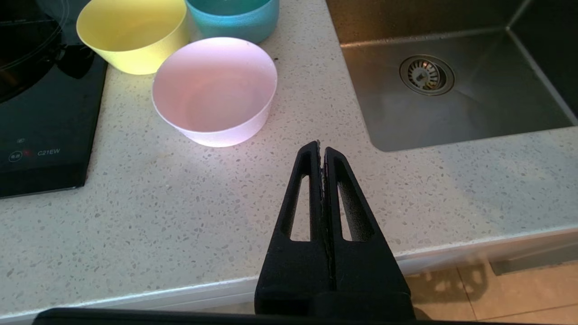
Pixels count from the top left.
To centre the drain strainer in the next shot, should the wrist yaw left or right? Right
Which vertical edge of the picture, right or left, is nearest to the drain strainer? Right
